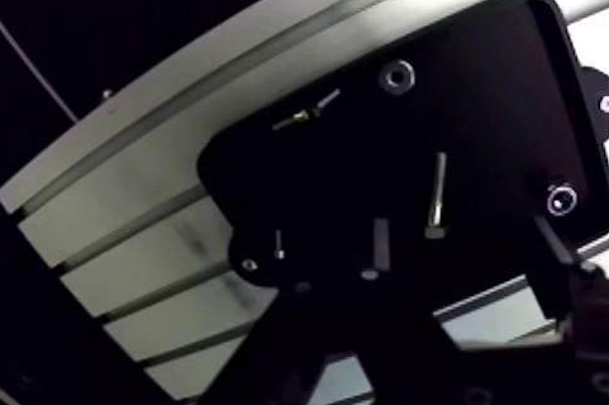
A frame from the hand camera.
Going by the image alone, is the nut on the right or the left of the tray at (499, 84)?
left

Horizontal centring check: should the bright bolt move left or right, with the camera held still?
left

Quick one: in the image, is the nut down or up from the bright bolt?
up

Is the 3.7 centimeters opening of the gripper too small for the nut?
no

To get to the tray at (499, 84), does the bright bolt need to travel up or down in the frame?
up

